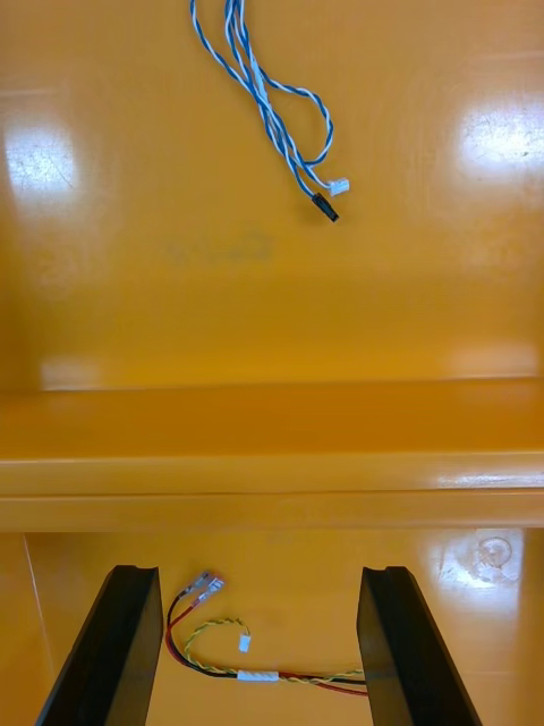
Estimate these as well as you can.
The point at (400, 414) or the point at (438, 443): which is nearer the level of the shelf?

The point at (400, 414)

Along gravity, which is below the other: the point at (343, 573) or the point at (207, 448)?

The point at (343, 573)

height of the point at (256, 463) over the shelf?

0.063 m

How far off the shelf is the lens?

0.207 m

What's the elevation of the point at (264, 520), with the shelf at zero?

0.063 m

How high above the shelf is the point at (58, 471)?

0.063 m

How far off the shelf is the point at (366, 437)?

0.052 m

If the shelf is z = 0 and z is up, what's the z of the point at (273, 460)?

0.063 m

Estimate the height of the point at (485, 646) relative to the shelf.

0.000 m

